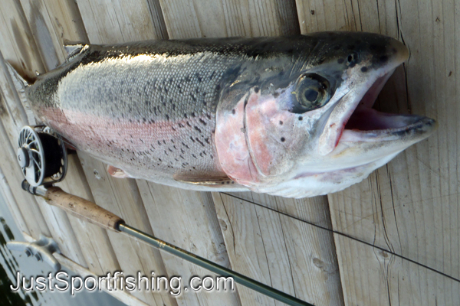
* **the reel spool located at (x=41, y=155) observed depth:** 28.2 inches.
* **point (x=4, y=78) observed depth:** 36.8 inches.
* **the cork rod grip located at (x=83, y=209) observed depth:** 27.6 inches.
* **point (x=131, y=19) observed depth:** 23.7 inches.
